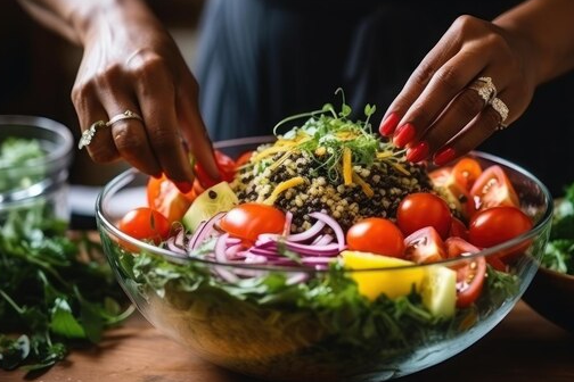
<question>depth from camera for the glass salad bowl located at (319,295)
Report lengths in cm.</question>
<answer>approximately 73.3cm</answer>
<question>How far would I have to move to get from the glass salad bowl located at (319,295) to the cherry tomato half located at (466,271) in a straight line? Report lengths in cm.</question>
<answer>approximately 9.1cm</answer>
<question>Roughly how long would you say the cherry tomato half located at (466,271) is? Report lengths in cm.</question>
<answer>approximately 3.9cm</answer>
